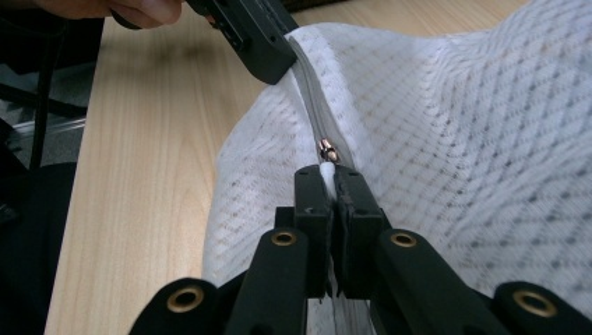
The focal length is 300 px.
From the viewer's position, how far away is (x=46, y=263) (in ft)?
0.835

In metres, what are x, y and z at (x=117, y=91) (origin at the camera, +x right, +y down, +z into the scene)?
(-0.133, -0.058, 0.227)

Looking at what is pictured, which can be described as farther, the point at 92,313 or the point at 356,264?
the point at 92,313

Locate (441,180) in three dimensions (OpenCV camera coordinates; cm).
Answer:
(6.8, 0.6, 14.0)

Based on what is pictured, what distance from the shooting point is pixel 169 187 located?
172mm

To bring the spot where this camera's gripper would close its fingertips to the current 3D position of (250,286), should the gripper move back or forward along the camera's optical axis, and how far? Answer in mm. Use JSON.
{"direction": "back", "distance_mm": 58}

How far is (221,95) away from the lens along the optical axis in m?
0.213

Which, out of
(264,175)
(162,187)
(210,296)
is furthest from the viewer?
(162,187)

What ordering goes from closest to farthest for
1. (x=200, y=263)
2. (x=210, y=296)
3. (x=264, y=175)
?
(x=210, y=296), (x=264, y=175), (x=200, y=263)

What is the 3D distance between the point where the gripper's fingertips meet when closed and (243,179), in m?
0.035

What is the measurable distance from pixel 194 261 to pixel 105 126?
126 mm

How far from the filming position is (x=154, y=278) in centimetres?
14.3

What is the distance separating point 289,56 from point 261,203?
0.064 m

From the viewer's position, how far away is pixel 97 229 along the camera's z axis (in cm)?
16.2

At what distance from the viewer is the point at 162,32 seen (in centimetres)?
26.8

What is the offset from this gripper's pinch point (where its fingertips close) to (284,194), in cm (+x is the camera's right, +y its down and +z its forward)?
(-1.3, 0.2, 0.8)

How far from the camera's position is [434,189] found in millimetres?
135

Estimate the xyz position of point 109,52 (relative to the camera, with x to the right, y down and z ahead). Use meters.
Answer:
(-0.159, -0.100, 0.258)

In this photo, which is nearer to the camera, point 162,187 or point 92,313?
point 92,313

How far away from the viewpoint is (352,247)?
0.239ft

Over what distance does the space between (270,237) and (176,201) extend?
114 millimetres

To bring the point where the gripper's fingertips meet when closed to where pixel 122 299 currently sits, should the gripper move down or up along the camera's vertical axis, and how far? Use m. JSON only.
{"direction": "down", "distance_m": 0.052}

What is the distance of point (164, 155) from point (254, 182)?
90 millimetres

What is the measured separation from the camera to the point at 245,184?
0.417ft

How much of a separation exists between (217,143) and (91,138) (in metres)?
0.089

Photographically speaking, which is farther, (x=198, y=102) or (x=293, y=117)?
(x=198, y=102)

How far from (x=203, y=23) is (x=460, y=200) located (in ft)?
0.832
